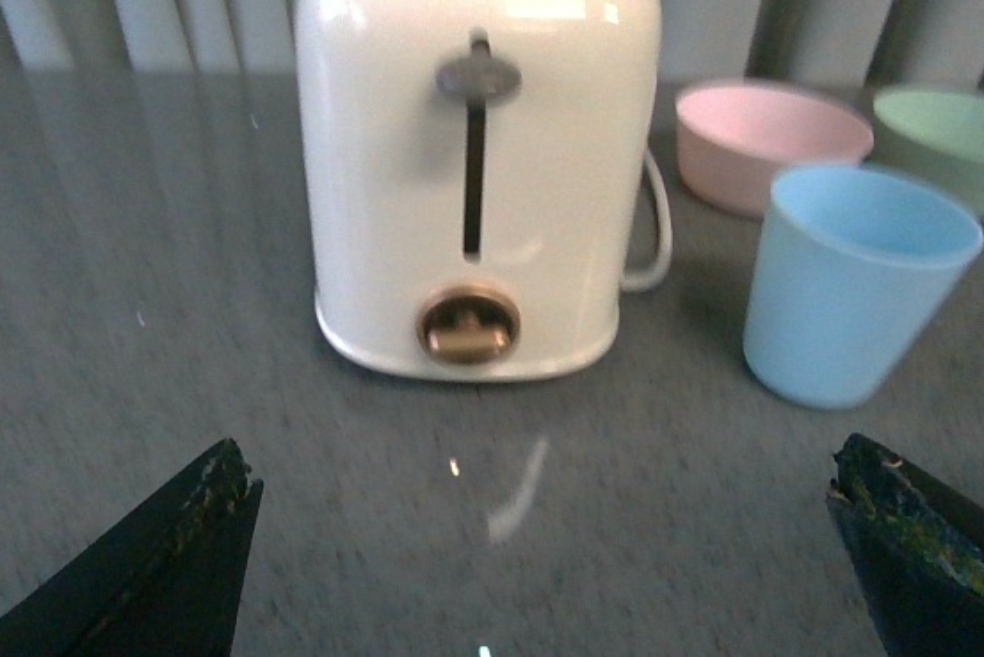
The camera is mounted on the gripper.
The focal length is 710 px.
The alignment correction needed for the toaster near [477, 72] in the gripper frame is 0.2 in left and 1.1 in up.
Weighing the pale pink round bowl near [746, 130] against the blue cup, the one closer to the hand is the blue cup.
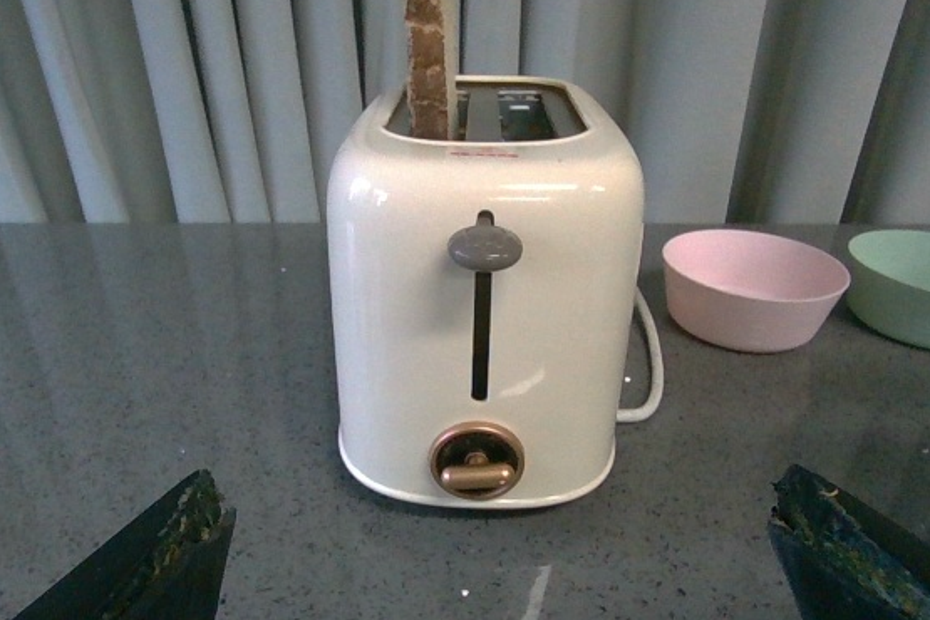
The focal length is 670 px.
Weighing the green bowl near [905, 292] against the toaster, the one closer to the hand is the toaster.
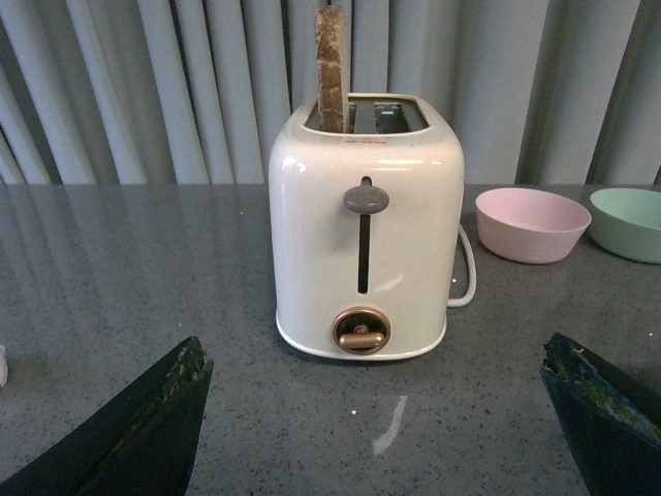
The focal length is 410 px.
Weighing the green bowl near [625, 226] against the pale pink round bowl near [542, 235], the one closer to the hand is the pale pink round bowl.
